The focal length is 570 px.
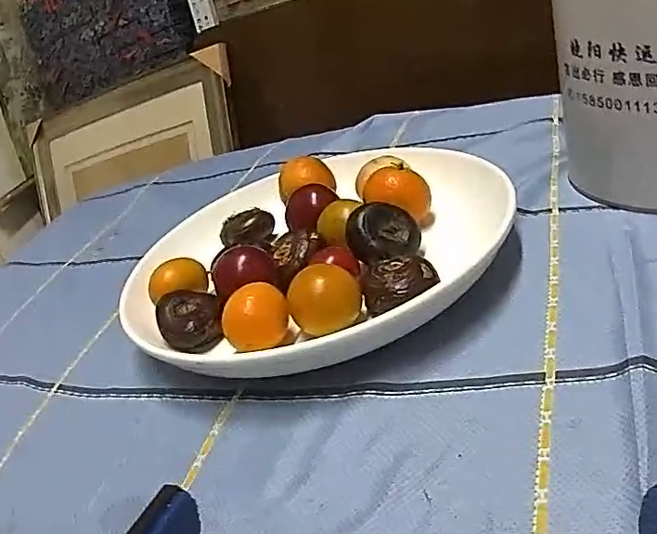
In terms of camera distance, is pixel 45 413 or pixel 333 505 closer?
pixel 333 505

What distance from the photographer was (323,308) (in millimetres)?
287

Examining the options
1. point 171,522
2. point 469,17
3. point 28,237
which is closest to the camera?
point 171,522

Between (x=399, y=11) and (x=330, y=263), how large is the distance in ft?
3.040

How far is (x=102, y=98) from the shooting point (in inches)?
52.44

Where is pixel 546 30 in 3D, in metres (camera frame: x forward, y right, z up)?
(1.000, 0.406, 0.478)

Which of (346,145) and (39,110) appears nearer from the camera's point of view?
(346,145)

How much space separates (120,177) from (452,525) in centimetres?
135.1

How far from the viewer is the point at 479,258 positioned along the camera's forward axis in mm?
268

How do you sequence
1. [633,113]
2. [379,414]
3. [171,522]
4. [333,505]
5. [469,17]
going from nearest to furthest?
1. [171,522]
2. [333,505]
3. [379,414]
4. [633,113]
5. [469,17]

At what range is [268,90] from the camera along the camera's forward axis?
122.2cm

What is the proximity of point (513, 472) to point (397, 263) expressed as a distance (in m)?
0.128

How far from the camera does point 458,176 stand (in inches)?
15.43

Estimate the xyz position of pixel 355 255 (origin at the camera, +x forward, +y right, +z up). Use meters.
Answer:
(0.327, 0.016, 0.006)

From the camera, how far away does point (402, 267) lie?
292 millimetres

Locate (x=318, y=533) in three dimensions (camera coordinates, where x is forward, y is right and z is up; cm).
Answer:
(20.5, -0.6, -10.2)

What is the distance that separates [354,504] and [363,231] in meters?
0.161

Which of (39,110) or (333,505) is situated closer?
(333,505)

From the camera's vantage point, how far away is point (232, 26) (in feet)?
3.908

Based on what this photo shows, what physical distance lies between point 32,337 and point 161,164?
94.2 centimetres

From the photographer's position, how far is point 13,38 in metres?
1.404

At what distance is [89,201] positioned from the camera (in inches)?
28.94

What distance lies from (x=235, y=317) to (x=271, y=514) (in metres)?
0.109
